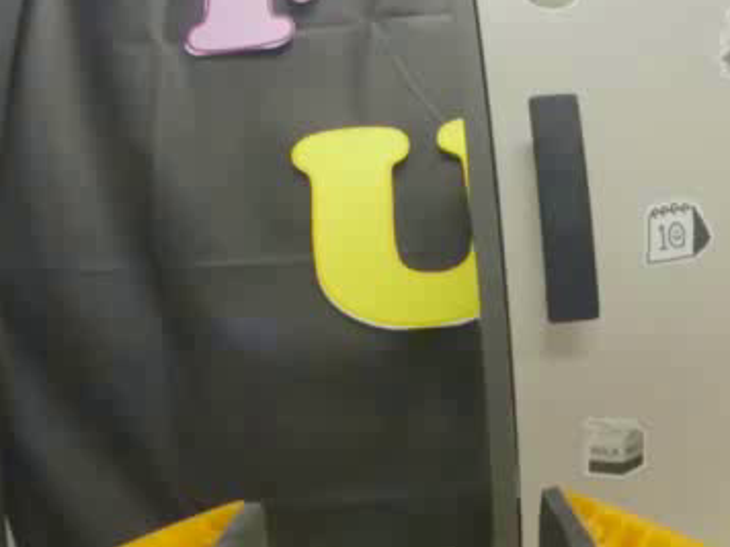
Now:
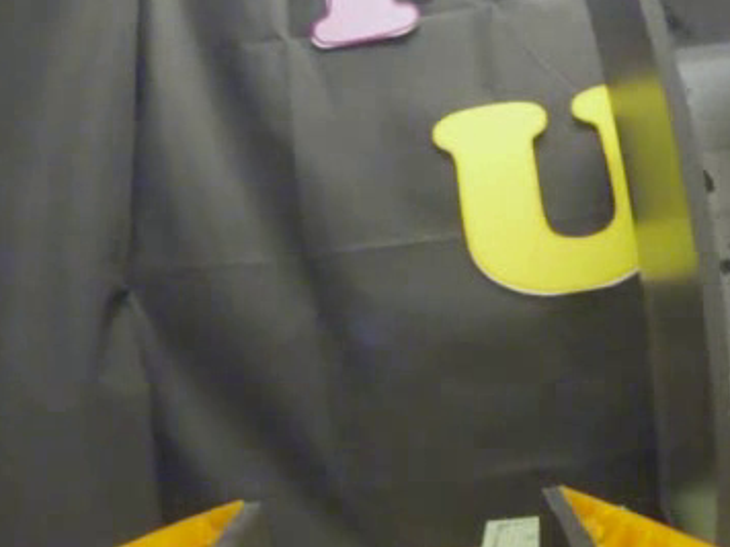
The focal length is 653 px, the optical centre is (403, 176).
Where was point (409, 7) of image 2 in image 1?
[285, 19]
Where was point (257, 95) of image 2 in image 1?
[124, 99]
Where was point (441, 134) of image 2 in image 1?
[300, 154]
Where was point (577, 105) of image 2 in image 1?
[442, 134]
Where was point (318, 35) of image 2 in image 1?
[191, 42]
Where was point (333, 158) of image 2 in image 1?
[190, 170]
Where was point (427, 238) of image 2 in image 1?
[277, 260]
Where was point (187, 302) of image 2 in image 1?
[38, 305]
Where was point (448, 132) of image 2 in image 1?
[307, 152]
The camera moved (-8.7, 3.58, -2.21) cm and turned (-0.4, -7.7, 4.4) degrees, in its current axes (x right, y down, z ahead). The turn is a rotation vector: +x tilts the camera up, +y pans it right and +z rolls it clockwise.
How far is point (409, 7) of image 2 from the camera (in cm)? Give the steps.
Match in image 1: (285, 19)
Lens distortion: too large to triangulate
Estimated depth ~ 111.5 cm
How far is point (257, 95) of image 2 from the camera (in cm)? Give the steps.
Match in image 1: (124, 99)
Lens distortion: too large to triangulate
Estimated depth ~ 111.9 cm
